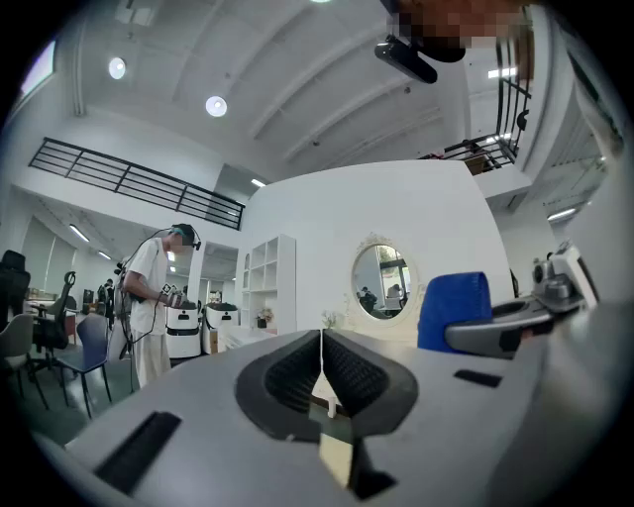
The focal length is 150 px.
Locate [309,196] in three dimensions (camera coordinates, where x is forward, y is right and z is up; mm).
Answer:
(1883, -111, 757)

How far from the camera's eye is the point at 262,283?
2.103m

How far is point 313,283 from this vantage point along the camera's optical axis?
151.5cm

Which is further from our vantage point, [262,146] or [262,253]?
[262,146]

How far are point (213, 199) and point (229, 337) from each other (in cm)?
354.2

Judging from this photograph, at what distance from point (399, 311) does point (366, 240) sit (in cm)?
59.3

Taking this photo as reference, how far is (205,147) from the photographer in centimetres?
302.7

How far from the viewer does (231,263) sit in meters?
3.653

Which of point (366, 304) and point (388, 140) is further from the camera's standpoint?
point (388, 140)

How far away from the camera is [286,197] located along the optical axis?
2.309m

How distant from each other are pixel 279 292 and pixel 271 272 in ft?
1.231

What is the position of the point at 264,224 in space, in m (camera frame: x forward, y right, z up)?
(2.670, -1.010, 0.558)

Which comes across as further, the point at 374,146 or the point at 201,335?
the point at 374,146

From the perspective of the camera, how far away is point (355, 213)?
4.371ft

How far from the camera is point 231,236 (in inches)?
132.55

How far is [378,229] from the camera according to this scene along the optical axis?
1137 mm

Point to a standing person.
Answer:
(149, 296)

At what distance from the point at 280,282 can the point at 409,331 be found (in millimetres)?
1272
